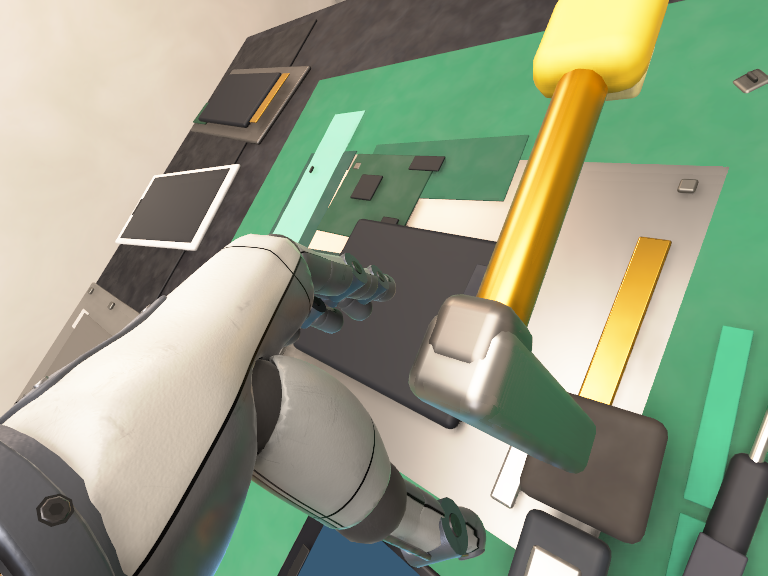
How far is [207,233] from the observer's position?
922mm

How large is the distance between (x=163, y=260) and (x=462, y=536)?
0.985 meters

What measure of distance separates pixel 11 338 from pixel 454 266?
5.279 feet

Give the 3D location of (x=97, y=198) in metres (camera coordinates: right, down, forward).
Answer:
(-1.018, -0.318, 1.545)

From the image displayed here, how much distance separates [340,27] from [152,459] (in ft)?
3.719

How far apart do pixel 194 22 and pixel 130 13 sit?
9.24 inches

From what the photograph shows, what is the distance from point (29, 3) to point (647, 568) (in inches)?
76.77

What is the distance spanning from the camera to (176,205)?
103.8 cm

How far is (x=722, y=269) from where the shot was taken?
372 mm

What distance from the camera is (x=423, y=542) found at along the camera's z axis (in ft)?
0.422

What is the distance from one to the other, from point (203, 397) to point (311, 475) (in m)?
0.033

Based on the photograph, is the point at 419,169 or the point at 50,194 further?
the point at 50,194

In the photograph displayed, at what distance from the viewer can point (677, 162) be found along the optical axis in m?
0.433

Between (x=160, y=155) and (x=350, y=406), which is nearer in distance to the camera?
(x=350, y=406)

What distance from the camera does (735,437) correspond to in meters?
0.320

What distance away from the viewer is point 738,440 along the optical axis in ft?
1.046

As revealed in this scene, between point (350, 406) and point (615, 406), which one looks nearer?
point (350, 406)

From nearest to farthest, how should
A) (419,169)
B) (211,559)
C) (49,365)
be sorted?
1. (211,559)
2. (419,169)
3. (49,365)

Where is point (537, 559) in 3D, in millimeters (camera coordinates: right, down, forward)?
(110, 195, 313)

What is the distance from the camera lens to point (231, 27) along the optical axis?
180.5 centimetres

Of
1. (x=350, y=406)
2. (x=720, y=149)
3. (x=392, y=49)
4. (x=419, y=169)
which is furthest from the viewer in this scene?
(x=392, y=49)

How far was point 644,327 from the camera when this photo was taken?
0.385m

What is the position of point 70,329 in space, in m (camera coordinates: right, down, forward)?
(-0.771, 0.102, 1.070)
